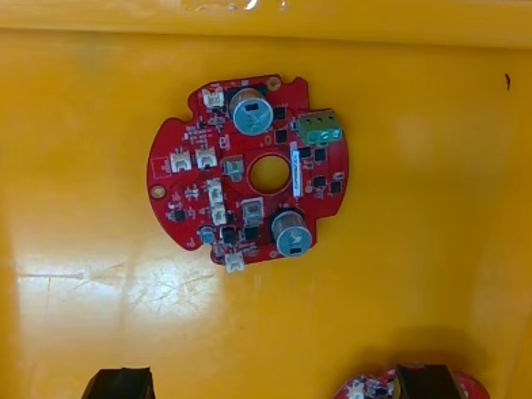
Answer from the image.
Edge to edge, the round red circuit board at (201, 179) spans 90 mm.
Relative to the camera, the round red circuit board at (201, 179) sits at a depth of 236 mm.
